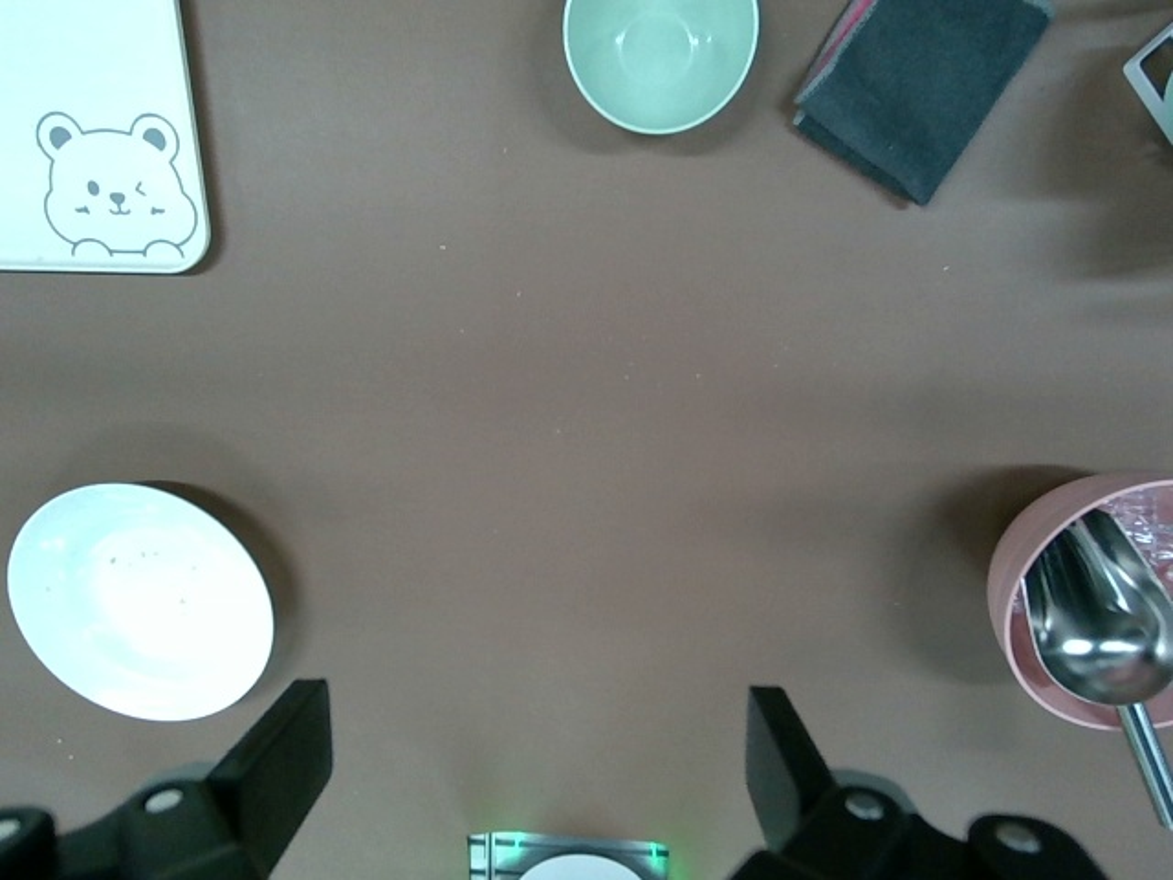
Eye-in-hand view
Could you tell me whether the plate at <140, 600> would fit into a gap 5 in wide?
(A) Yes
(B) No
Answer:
B
